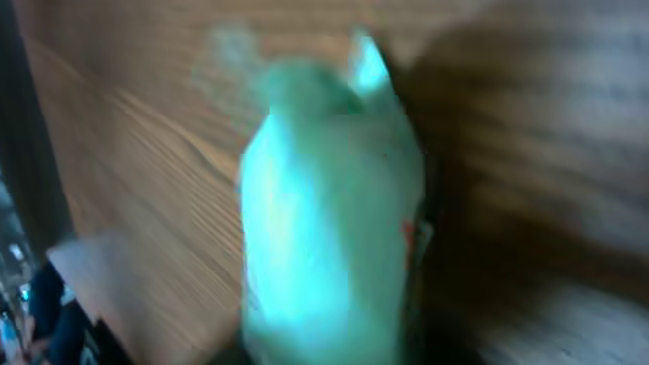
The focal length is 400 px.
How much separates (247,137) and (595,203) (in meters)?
0.123

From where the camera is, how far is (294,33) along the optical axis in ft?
0.414

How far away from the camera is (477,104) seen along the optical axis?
0.301 feet

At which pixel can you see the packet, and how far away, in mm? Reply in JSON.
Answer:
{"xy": [322, 239], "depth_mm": 77}

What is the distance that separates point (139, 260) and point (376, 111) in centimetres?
28.4

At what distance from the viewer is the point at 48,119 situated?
1.267 feet

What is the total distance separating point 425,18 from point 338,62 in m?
0.031

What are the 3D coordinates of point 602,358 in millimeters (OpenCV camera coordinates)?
(65, 41, 89)

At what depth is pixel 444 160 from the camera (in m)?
0.103

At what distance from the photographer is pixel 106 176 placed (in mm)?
311

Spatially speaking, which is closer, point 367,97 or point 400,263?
point 400,263

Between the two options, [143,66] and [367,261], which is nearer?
[367,261]

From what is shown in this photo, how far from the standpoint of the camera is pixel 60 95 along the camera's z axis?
0.334 meters

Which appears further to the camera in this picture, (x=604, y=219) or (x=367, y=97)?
(x=367, y=97)

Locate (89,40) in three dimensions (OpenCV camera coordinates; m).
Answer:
(-0.146, -0.088, 0.251)

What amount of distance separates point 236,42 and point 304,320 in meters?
0.110

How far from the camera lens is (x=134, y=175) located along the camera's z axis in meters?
0.268

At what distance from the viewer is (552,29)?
0.076 metres
